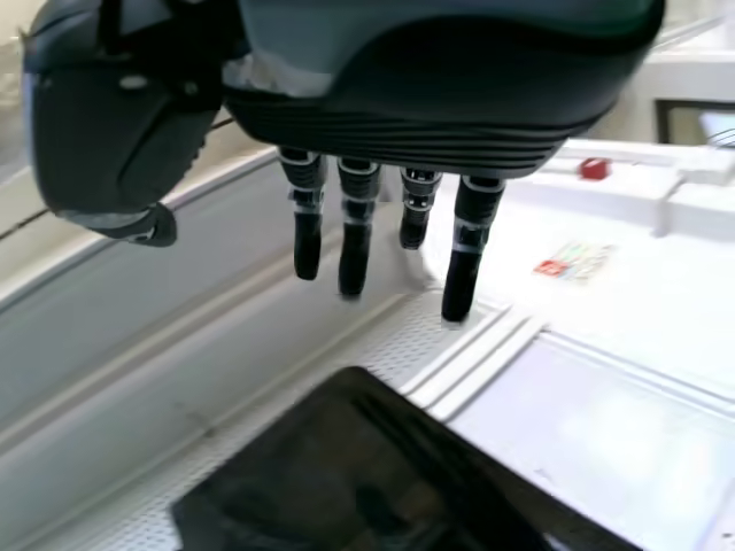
Query: What's nearer the camera in this picture, the point at (x=91, y=355) or the point at (x=674, y=428)? Reply in plain English.
Result: Between the point at (x=91, y=355) and the point at (x=674, y=428), the one more in the foreground is the point at (x=674, y=428).
Query: Verify: the point at (x=632, y=393) has smaller depth from the camera than the point at (x=510, y=357). Yes or no?
Result: yes
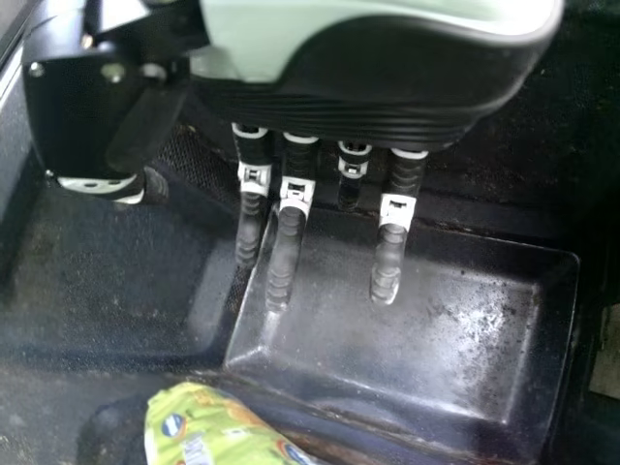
Query: What's nearer the camera in this picture, the point at (x=217, y=244) or the point at (x=600, y=264)? Reply in plain English.
Result: Between the point at (x=217, y=244) and the point at (x=600, y=264), the one more in the foreground is the point at (x=600, y=264).
Query: Verify: the point at (x=507, y=208) has smaller depth from the camera than the point at (x=438, y=347). Yes or no?
Result: yes
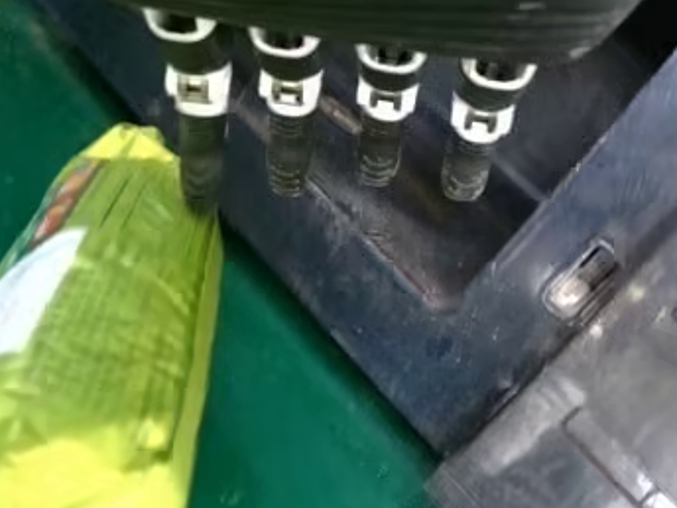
Query: What's nearer the camera in this picture, the point at (x=38, y=294) or the point at (x=473, y=442)? Reply in plain English.
Result: Between the point at (x=38, y=294) and the point at (x=473, y=442), the one more in the foreground is the point at (x=38, y=294).
Query: Verify: the point at (x=317, y=268) has smaller depth from the camera than the point at (x=467, y=457). Yes or no?
Result: no
